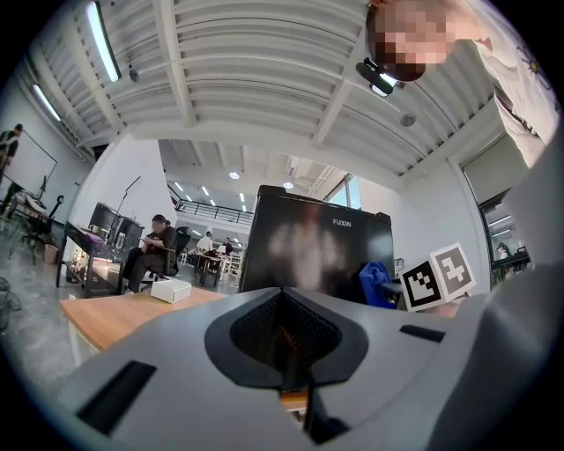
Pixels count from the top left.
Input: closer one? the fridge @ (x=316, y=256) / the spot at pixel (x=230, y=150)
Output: fridge @ (x=316, y=256)
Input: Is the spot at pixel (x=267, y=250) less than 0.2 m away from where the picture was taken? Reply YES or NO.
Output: NO
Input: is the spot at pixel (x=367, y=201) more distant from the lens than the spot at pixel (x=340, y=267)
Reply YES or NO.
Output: YES
